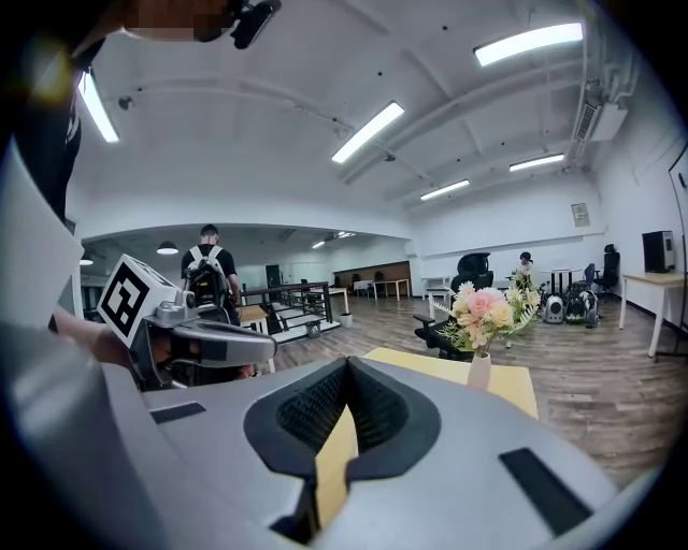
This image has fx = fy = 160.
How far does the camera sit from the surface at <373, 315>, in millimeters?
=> 4110 millimeters
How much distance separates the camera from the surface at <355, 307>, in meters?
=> 5.13 meters
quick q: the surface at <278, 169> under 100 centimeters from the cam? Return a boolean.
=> false
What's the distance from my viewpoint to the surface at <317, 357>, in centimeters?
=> 218 centimeters
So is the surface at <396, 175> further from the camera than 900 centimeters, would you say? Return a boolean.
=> false
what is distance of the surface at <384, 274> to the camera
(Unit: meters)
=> 6.37 meters
